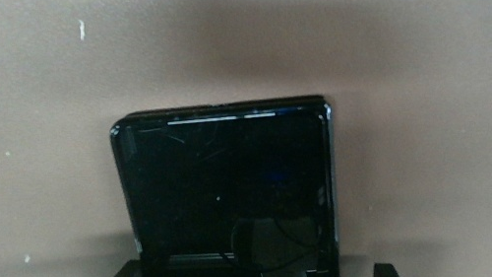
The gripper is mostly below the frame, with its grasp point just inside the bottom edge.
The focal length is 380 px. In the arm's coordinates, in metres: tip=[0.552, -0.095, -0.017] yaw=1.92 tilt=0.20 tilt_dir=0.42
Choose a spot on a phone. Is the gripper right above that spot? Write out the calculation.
Phone: pixel (229, 189)
Spot straight below the gripper: (264, 271)
Error right in the picture ≈ -0.009 m
Error up in the picture ≈ 0.050 m
Picture right, in the arm's axes = (cos(yaw), sin(yaw)) = (cos(1.92), sin(1.92)) = (-0.342, 0.940)
Picture up, in the arm's axes = (-sin(yaw), cos(yaw)) = (-0.940, -0.342)
Move = error right * picture right + error up * picture up = -0.009 * (-0.342, 0.940) + 0.050 * (-0.940, -0.342) = (-0.044, -0.026) m
Target = tip + move = (0.552, -0.095) + (-0.044, -0.026) = (0.508, -0.121) m
Distance to move = sqrt((-0.044)^2 + (-0.026)^2) = 0.051 m
Lined up (within 0.02 m)? 0.051 >= 0.02, so no
